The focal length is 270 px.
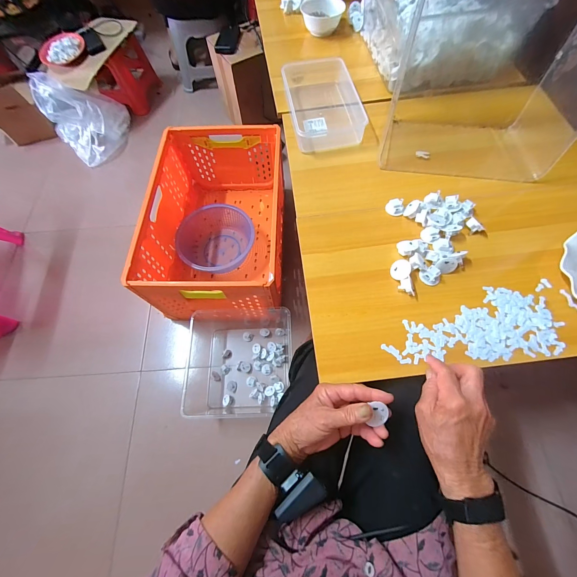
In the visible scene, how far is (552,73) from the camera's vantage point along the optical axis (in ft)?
2.007

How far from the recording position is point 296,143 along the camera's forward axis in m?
0.580

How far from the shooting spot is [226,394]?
858mm

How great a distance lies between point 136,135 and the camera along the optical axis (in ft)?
4.576

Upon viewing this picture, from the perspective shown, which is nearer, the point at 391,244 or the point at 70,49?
the point at 391,244

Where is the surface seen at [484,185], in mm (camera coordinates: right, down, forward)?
(378, -200, 526)

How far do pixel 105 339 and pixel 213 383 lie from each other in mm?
681

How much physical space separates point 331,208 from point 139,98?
1473mm

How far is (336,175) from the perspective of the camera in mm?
552

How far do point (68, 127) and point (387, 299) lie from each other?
1563 millimetres

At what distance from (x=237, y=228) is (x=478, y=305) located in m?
0.876

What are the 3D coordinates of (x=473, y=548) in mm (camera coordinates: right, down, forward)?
(191, 269, 282)

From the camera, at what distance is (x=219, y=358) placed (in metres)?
0.912

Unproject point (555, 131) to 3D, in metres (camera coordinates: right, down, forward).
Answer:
(0.511, -0.301, 0.523)

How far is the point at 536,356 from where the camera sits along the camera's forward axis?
0.395 metres

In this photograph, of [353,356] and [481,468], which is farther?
[353,356]

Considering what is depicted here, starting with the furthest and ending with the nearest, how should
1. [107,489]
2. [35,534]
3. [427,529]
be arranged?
[107,489] → [35,534] → [427,529]

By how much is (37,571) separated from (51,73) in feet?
6.331

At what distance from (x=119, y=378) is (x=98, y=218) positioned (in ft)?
2.464

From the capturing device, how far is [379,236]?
493 millimetres

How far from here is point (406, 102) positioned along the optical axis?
59.7cm

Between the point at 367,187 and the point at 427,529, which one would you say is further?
the point at 367,187

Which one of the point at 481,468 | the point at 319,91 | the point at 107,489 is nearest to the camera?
the point at 481,468
